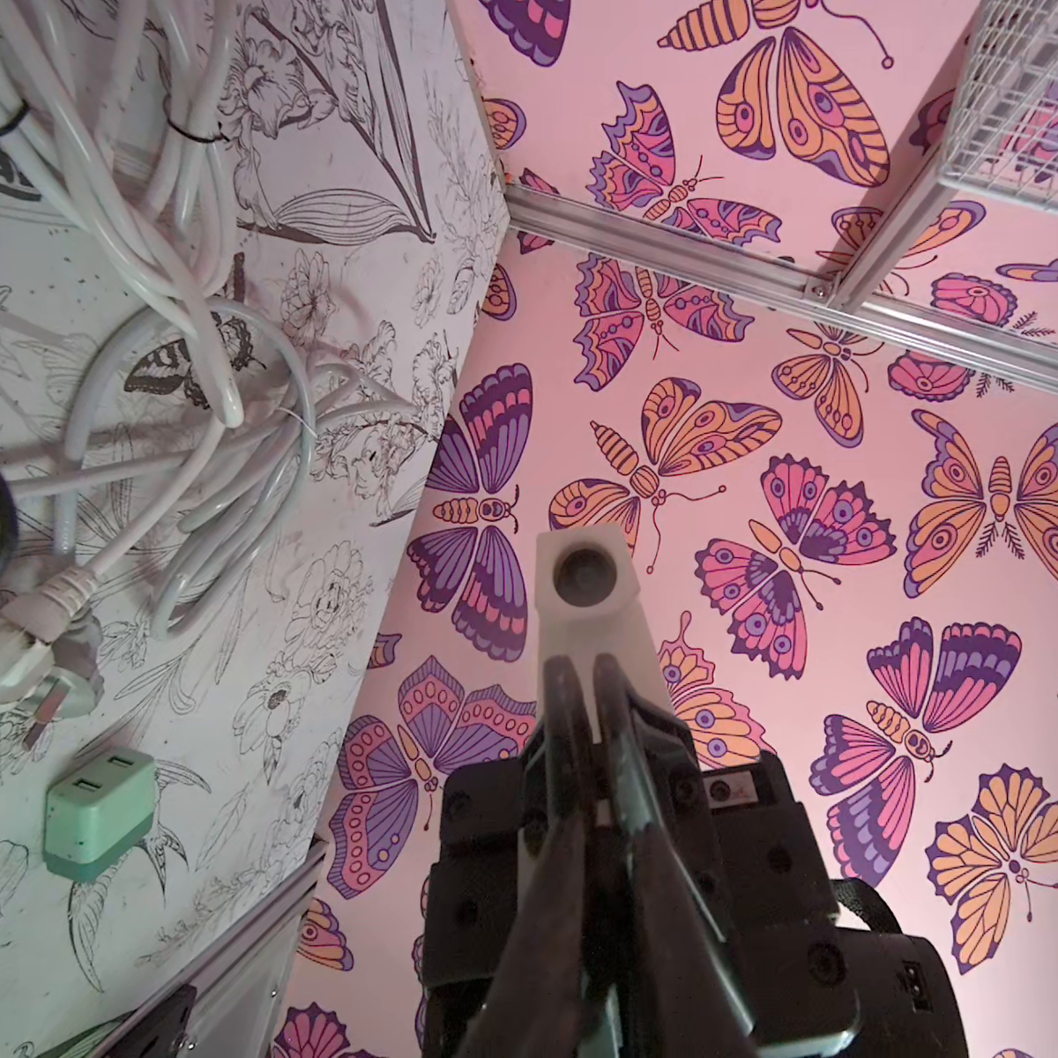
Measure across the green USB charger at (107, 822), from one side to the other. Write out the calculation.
Actual size ≈ 4.8 cm
Edges: (70, 775), (129, 849)
Size in the image = √((129 - 70)² + (849 - 775)²) = 95 px
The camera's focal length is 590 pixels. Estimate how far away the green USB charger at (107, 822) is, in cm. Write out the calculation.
Depth = focal length · actual size / size in the image = 590 · 4.8 / 95 = 29.8 cm
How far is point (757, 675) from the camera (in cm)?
67.2
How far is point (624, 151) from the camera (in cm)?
58.8
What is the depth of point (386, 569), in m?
0.62
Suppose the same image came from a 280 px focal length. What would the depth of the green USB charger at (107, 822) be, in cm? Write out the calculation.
Depth = focal length · actual size / size in the image = 280 · 4.8 / 95 = 14.1 cm
